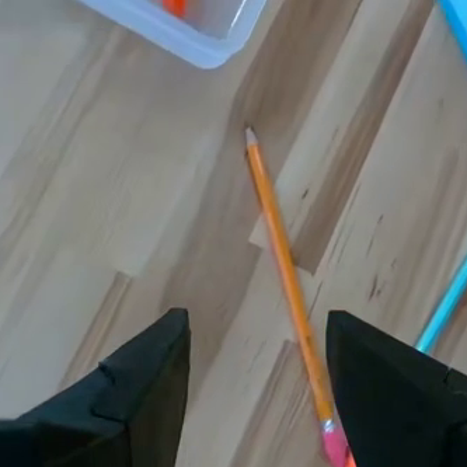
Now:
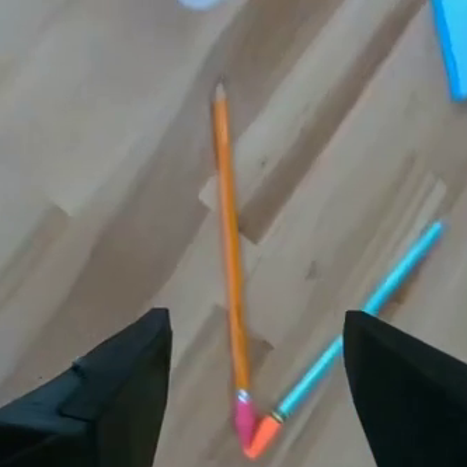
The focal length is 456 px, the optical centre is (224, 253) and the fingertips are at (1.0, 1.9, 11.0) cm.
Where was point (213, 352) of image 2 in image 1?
[292, 385]
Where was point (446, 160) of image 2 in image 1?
out of view
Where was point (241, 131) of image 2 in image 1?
[278, 169]
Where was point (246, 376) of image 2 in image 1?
[328, 405]
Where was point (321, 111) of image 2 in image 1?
[352, 133]
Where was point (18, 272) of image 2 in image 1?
[97, 337]
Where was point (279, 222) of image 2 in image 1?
[332, 247]
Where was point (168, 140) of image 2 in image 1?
[211, 192]
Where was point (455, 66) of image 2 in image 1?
out of view
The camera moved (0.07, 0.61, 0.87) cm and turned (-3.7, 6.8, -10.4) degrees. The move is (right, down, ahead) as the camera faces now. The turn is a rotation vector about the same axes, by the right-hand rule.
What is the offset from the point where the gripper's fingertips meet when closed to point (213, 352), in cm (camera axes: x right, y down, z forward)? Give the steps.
Same point in image 1: (292, 385)
Lens distortion: small
Without the rotation = (292, 385) rotated by (3.7, -6.8, 10.4) degrees = (215, 358)
Parallax in y = 358 − 352 = 6 px, too small to triangulate
Estimated depth ≈ 26.0 cm
Right of the camera = (x − centre x) × depth ÷ focal length = (213 − 224) × 26.0 ÷ 456 = -0.6 cm
Down from the camera = (y − centre y) × depth ÷ focal length = (352 − 253) × 26.0 ÷ 456 = 5.6 cm
Offset = (right, down, depth) − fingertips = (-0.6, 5.6, 26.0) − (1.0, 1.9, 11.0) = (-1.6, 3.7, 15.0) cm
Is that point where the fingertips would close? no
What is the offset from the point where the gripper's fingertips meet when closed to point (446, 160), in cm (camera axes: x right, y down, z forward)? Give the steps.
Same point in image 1: out of view, so can't triangulate
Estimated depth ≈ 30.1 cm
Right of the camera ≈ 14.8 cm
Down from the camera ≈ -6.2 cm
Offset = (right, down, depth) − fingertips = (14.8, -6.2, 30.1) − (1.0, 1.9, 11.0) = (13.8, -8.1, 19.1) cm
Is that point where the fingertips would close? no
